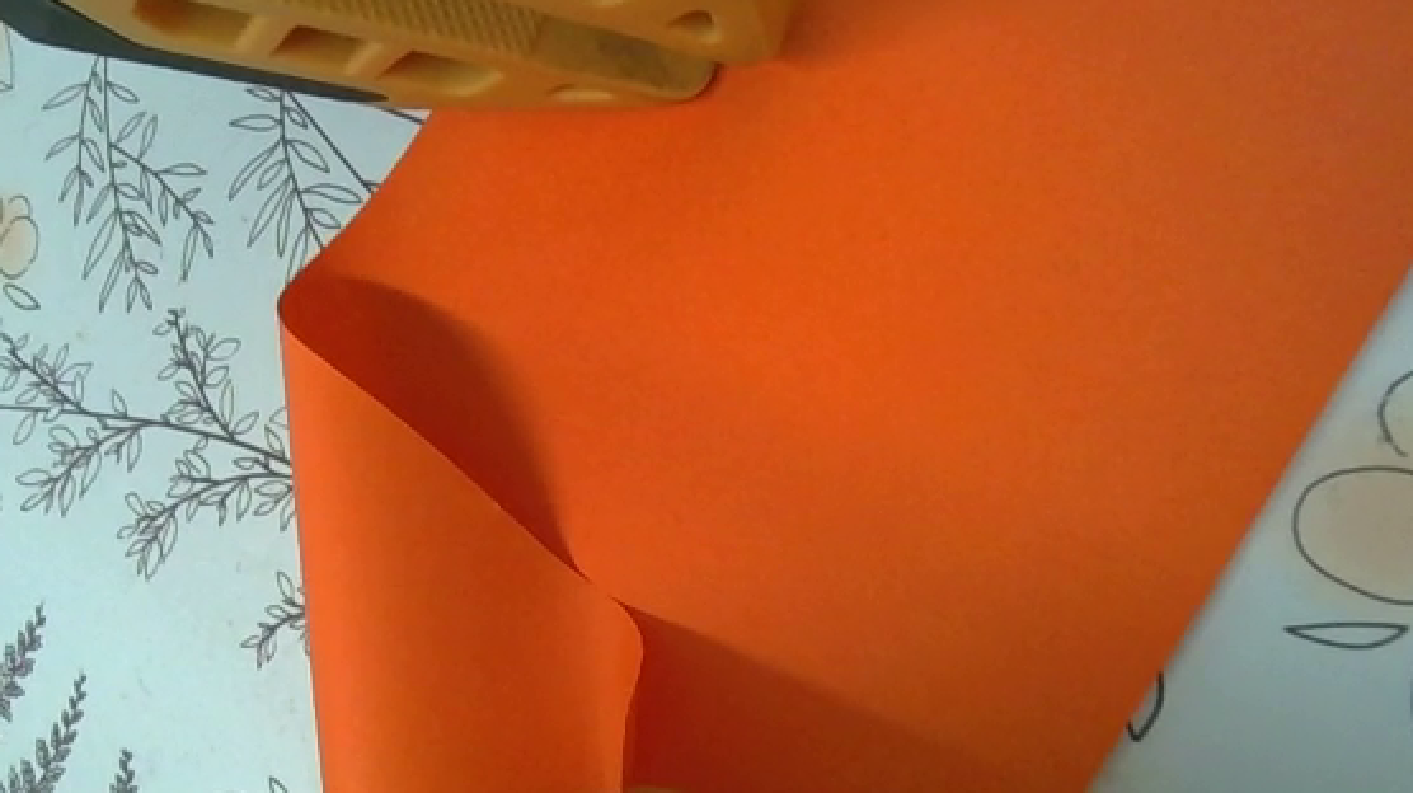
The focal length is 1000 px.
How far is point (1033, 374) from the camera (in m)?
0.089
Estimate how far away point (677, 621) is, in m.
0.099
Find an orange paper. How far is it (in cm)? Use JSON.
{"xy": [900, 367], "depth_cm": 9.4}
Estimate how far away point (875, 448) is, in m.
0.094
